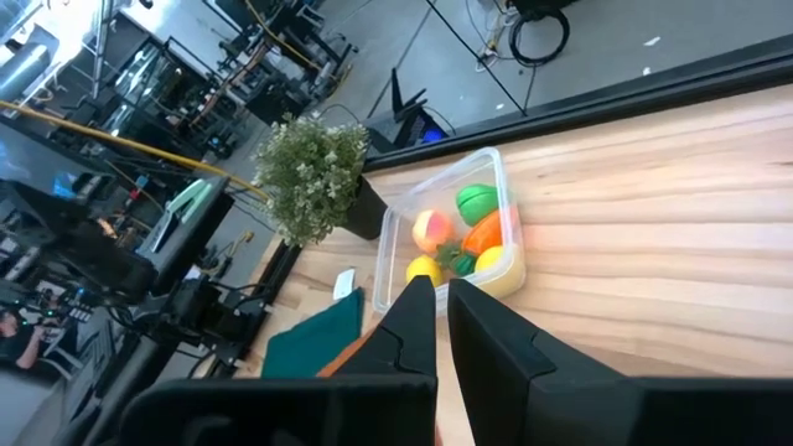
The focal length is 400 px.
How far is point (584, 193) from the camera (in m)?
0.412
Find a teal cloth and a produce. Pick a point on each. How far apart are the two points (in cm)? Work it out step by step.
Teal cloth: at (304, 347), depth ≈ 60.4 cm
Produce: at (477, 197), depth ≈ 45.2 cm
Difference across the image ≈ 31.4 cm
Depth difference = 60.4 − 45.2 = 15.2 cm
Distance = √(difference across the image² + depth difference²) = √(31.4² + 15.2²) = 34.9 cm
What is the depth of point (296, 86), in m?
4.419
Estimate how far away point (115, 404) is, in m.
0.901
